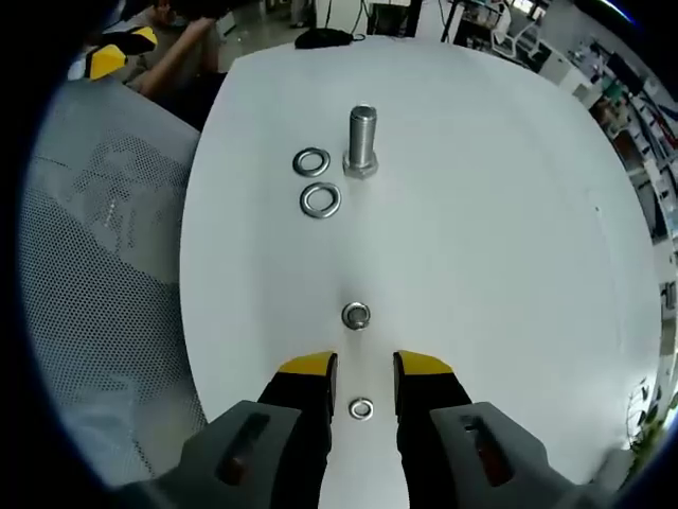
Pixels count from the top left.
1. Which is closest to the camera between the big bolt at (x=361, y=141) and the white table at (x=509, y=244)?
big bolt
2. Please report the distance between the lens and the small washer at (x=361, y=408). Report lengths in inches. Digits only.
5.8
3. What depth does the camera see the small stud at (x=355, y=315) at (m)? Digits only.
0.168
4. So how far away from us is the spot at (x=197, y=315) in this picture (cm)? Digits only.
16.1
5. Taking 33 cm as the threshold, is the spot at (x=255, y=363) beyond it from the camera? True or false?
false
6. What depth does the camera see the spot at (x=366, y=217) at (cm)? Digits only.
19.1
